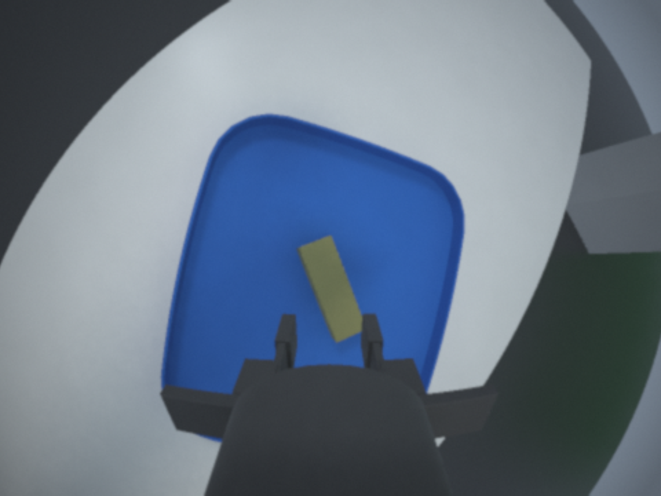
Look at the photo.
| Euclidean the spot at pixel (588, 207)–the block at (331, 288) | 161.1 cm |
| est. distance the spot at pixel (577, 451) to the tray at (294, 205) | 288.5 cm |
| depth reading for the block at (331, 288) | 22.6 cm |
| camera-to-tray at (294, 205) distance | 23.7 cm |
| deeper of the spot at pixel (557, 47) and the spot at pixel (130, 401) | the spot at pixel (557, 47) |
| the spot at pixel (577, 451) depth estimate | 138.0 cm |
